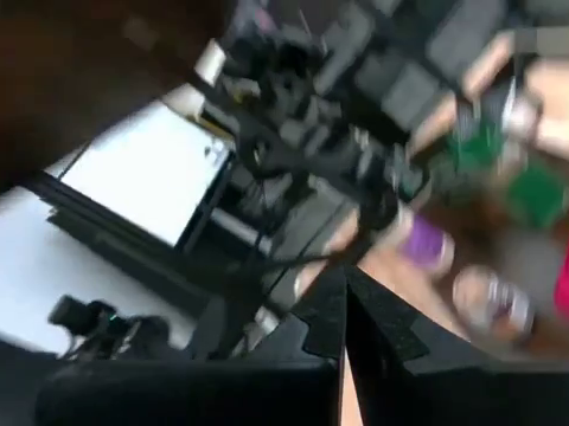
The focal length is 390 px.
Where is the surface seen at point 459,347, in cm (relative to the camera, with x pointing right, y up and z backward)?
(2.8, -2.2, -6.0)

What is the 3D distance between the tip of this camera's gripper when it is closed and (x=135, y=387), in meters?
0.079

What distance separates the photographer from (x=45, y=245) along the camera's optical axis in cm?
309.9

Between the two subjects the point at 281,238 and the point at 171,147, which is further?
the point at 281,238

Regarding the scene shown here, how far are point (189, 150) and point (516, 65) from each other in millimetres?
2865

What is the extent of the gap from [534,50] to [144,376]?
853 millimetres

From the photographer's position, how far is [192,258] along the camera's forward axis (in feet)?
2.615

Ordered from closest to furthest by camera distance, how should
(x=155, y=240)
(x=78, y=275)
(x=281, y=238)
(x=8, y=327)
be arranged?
(x=155, y=240) → (x=8, y=327) → (x=78, y=275) → (x=281, y=238)

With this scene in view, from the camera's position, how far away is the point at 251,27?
1.825 feet

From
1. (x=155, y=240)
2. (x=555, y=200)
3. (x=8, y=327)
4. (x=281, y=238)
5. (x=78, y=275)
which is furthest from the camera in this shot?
(x=281, y=238)

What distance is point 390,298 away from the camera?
8.1 centimetres

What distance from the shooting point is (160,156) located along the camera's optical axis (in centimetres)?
313.4

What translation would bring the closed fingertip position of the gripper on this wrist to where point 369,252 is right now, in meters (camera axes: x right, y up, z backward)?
(0.164, -0.065, -0.699)

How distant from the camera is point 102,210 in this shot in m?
0.745

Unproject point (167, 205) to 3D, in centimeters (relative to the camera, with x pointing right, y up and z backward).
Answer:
(-89.7, 6.0, -302.3)

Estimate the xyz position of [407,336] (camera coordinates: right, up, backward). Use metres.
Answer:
(0.021, -0.021, -0.064)

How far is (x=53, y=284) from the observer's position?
9.844 ft

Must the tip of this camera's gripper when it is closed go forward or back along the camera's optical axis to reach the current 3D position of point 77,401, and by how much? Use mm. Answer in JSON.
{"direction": "back", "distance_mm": 72}

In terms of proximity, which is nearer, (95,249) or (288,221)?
(95,249)

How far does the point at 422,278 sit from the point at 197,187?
108.72 inches

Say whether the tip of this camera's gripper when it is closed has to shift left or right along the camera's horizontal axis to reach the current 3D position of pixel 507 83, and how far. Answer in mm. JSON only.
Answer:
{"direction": "right", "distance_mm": 401}

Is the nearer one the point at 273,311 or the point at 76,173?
the point at 273,311

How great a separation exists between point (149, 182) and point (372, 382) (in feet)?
10.295

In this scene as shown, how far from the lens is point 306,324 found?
0.068m

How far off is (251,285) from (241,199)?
284.7cm

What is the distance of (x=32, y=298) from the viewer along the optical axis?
2905mm

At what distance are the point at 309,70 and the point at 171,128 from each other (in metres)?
2.920
